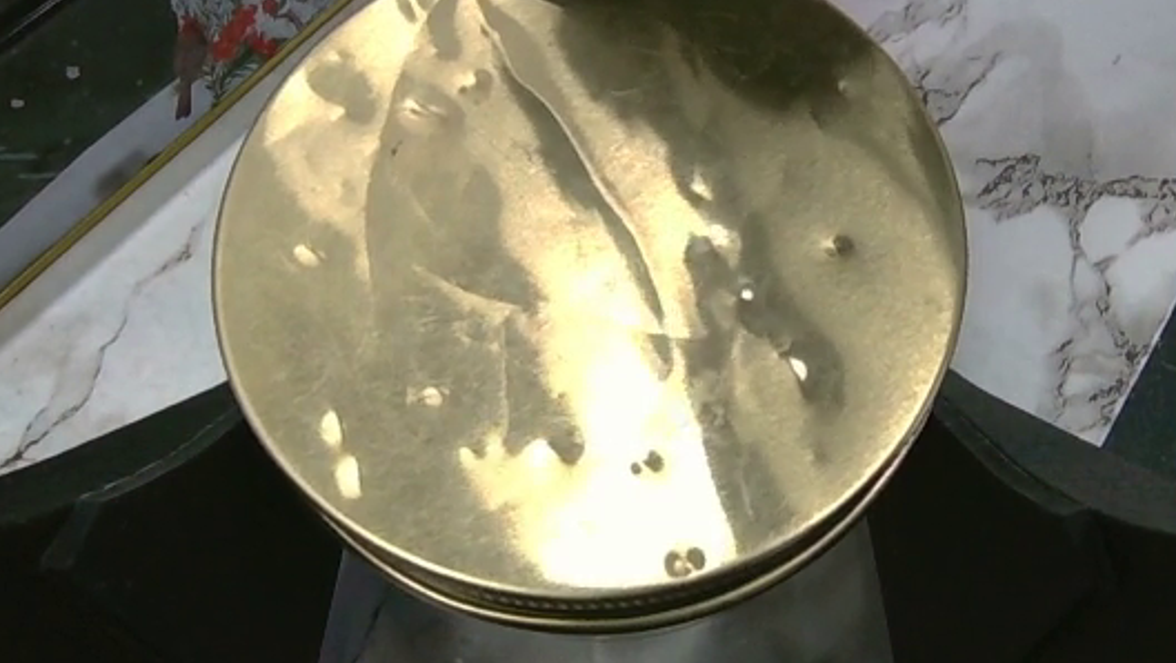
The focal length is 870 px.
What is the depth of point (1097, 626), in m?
0.07
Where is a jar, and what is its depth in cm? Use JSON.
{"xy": [596, 285], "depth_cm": 9.0}
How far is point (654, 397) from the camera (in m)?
0.09
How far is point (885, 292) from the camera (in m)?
0.09
